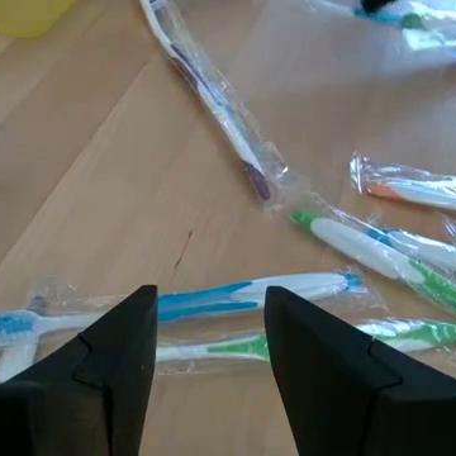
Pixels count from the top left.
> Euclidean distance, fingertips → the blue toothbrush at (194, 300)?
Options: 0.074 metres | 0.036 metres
0.074 metres
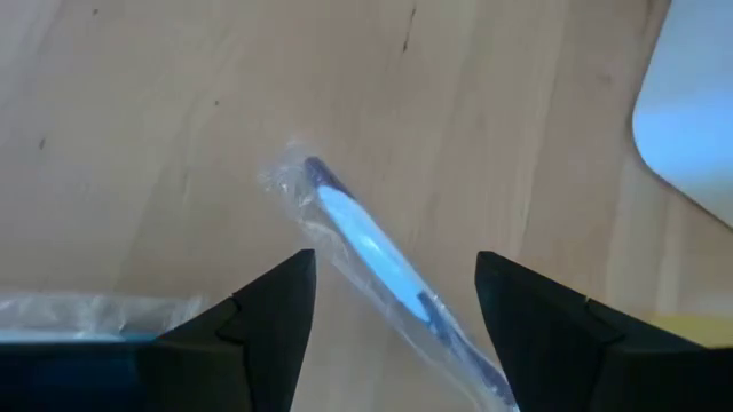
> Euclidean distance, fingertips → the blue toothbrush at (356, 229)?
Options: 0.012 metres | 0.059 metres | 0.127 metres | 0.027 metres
0.027 metres
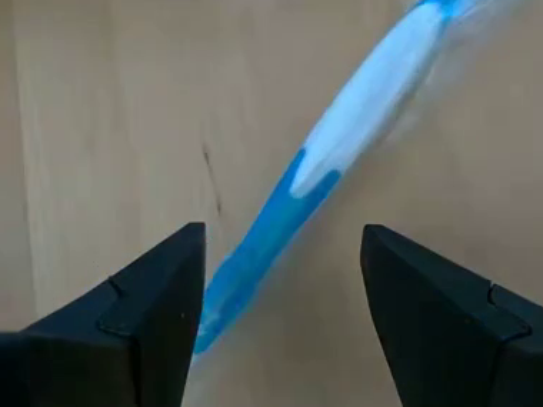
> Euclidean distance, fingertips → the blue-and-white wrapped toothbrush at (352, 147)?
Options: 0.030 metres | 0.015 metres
0.030 metres
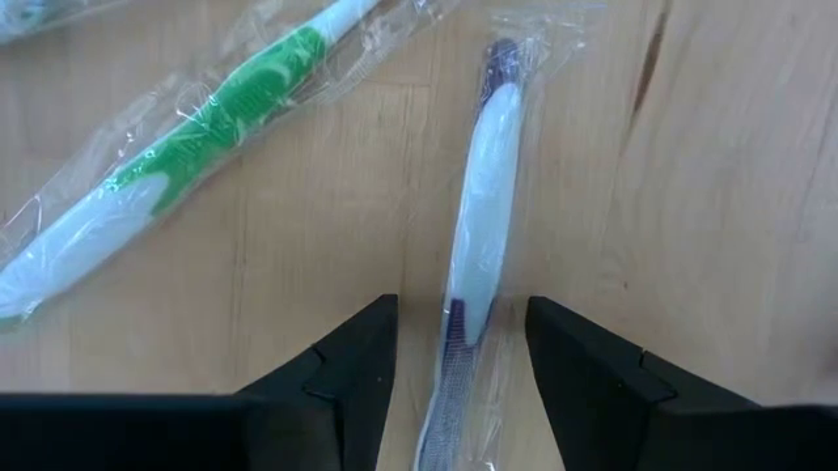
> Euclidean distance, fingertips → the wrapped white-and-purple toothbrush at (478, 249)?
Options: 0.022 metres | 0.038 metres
0.022 metres
